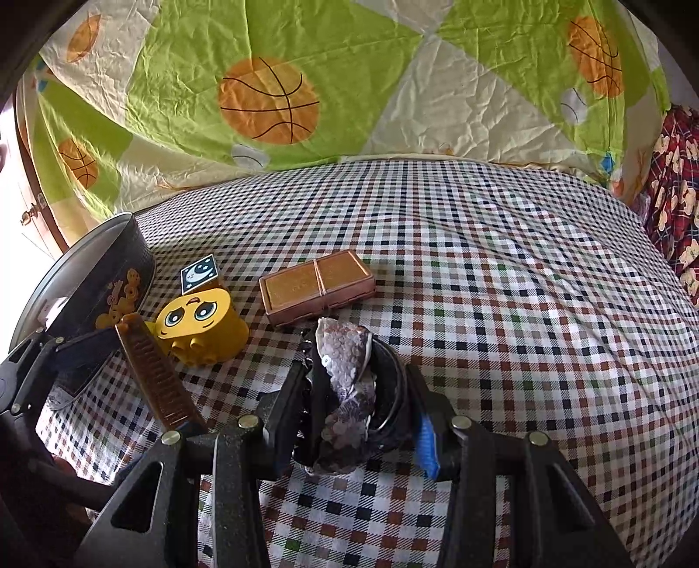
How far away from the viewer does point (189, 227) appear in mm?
320

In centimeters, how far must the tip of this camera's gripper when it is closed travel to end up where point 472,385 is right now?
6.5

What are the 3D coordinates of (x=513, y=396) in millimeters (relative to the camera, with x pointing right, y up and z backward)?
(88, -52, -122)

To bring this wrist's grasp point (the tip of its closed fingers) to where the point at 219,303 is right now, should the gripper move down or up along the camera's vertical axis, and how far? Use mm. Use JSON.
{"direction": "up", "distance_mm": 35}

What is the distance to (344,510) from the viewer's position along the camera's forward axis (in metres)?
0.095

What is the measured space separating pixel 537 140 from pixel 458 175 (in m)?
0.172

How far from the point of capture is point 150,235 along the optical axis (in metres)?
0.335

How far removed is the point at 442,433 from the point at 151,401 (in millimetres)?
143

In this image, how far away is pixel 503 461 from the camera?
6.3 cm

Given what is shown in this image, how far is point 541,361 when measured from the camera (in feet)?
0.433

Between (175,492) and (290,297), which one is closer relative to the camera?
(175,492)

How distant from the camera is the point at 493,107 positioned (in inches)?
10.92

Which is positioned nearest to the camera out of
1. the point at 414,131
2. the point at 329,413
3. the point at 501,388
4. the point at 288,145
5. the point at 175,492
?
the point at 175,492

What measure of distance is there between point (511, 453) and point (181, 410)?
15.1 centimetres

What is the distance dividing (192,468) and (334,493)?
0.225 ft

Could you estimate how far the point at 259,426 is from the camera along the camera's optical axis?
75mm

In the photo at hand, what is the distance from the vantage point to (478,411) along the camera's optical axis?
0.396 feet

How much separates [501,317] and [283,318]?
0.143 metres

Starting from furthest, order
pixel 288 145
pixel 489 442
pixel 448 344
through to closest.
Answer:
pixel 288 145, pixel 448 344, pixel 489 442

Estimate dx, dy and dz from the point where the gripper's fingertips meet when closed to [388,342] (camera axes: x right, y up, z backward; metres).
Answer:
(0.020, 0.012, -0.029)

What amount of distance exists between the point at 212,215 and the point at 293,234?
6.66 inches

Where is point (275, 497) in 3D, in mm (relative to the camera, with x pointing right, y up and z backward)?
(-37, -94, -100)

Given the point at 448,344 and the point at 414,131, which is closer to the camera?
the point at 448,344

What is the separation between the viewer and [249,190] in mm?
368

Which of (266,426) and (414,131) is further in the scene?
(414,131)

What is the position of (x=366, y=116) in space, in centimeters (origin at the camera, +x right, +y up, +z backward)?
(2.0, 26.6, -32.3)

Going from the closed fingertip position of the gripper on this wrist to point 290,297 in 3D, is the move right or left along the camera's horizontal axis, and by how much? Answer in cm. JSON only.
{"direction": "left", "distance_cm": 4.1}
